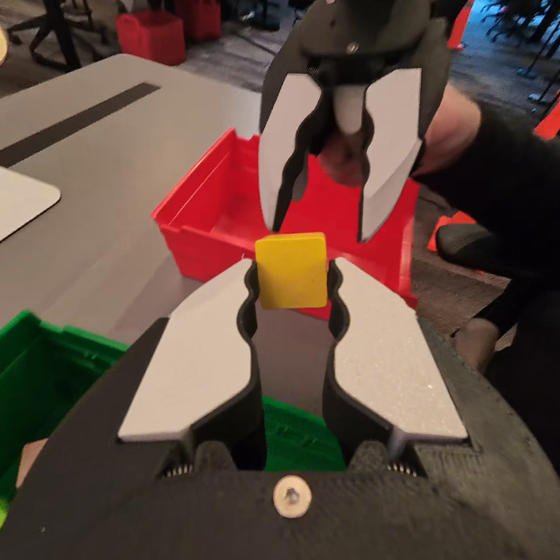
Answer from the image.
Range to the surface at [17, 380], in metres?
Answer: 0.244 metres.
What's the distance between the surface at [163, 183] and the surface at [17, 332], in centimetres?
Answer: 34.2 centimetres.
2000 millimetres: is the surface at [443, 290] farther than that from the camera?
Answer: No.
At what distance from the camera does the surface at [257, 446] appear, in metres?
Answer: 0.266 metres.
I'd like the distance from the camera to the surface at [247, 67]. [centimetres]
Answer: 278.2 centimetres.
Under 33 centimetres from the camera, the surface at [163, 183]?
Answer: No.
